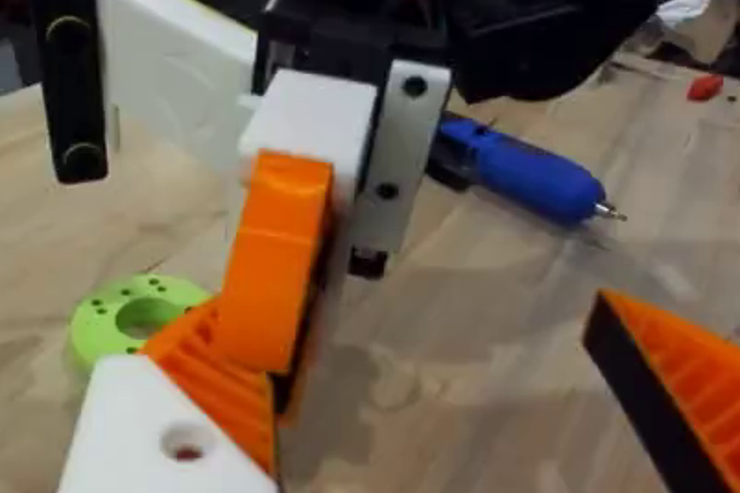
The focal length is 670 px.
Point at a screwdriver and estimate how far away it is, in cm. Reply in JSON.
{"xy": [478, 156], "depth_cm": 56.7}
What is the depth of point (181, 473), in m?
0.14
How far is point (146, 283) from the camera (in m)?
0.42
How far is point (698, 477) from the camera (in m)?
0.12
